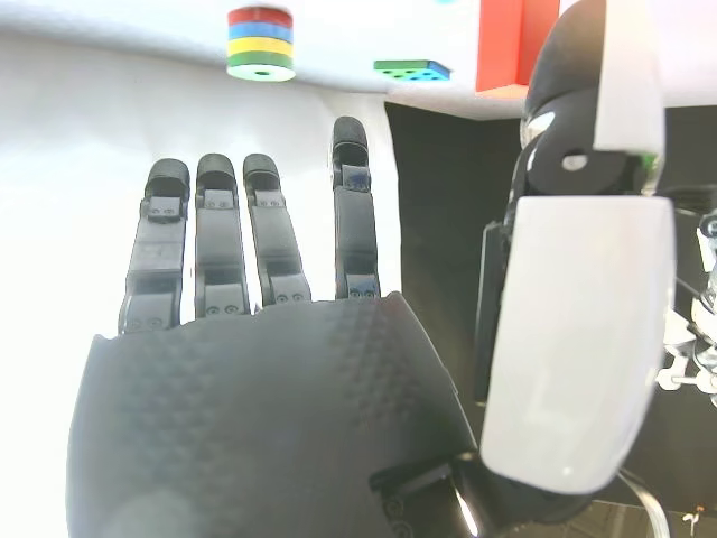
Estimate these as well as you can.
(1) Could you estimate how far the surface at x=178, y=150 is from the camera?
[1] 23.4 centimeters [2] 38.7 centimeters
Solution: 2
